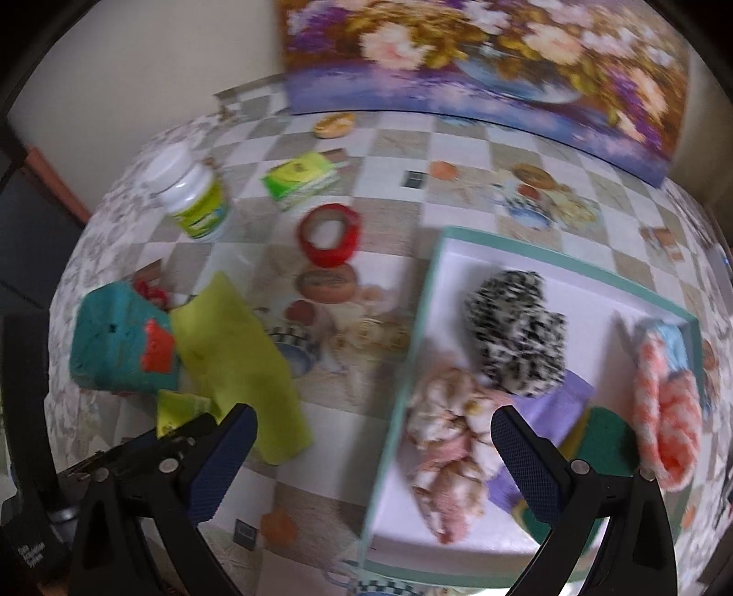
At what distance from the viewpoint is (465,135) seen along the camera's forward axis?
26.3 centimetres

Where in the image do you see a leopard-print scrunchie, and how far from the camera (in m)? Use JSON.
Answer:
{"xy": [518, 333], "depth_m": 0.132}

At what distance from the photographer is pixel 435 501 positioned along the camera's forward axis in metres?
0.119

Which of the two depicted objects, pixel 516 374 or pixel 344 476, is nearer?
pixel 516 374

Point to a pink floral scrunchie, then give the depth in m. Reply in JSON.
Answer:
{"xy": [451, 440], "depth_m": 0.135}

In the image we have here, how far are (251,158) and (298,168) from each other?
0.117m

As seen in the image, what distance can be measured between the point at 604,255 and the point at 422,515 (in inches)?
10.51

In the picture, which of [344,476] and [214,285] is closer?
[344,476]

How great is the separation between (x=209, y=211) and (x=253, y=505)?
0.817 ft

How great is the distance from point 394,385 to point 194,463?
0.448ft

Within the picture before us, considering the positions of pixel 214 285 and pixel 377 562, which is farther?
pixel 214 285

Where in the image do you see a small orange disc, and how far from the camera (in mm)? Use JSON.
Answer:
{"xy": [335, 124], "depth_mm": 268}

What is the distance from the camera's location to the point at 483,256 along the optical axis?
0.647 ft

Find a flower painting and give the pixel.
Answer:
(481, 51)

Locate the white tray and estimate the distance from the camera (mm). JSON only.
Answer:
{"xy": [463, 266], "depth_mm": 201}

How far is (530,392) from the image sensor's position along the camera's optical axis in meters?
0.134

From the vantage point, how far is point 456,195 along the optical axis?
0.231 metres

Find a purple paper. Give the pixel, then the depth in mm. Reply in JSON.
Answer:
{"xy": [557, 404], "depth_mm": 143}

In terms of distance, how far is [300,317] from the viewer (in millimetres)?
206

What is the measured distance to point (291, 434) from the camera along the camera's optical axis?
17.4 cm

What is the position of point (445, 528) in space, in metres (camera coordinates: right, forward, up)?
(0.037, 0.111, -0.104)

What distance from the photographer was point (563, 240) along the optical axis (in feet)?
0.671

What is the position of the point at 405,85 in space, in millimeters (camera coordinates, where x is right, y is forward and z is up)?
(43, 259, 300)
